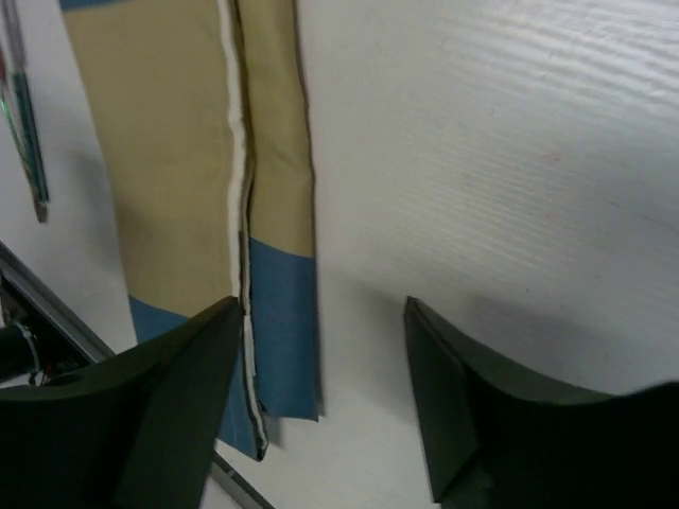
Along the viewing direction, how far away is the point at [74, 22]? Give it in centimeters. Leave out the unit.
29.4
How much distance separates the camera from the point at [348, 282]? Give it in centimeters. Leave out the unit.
21.5
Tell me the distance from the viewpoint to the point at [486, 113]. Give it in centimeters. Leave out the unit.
15.8
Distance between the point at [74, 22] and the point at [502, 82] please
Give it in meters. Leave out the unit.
0.306
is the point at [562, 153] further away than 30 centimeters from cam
No
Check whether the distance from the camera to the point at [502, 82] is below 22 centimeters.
Yes
